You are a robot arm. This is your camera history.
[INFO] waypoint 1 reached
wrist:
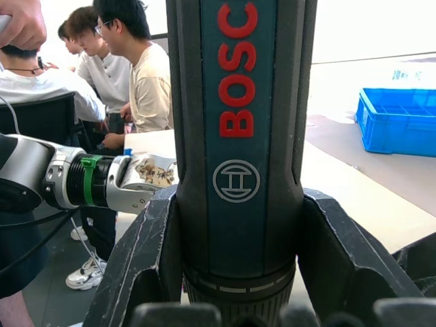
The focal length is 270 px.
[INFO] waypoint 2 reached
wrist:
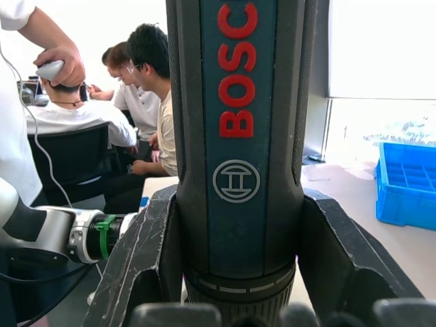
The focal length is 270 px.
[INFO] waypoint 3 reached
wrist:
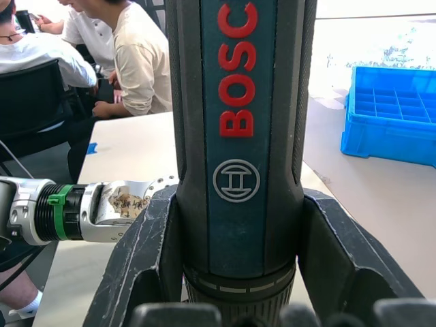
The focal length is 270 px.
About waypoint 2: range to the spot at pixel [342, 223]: 6.5cm.
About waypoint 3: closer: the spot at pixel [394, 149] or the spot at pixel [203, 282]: The spot at pixel [203, 282].
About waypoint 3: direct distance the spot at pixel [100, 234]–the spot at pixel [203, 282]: 21.4cm.
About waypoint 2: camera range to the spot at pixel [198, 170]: 6.8cm.
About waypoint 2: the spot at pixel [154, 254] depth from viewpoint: 5.9cm.
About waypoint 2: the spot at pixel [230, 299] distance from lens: 7.8cm.
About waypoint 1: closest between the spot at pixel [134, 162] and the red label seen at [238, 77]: The red label seen at [238, 77].
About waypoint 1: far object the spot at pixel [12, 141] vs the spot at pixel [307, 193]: The spot at pixel [12, 141].
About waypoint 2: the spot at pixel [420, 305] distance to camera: 4.8cm.
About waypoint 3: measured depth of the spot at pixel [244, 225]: 7.2cm.
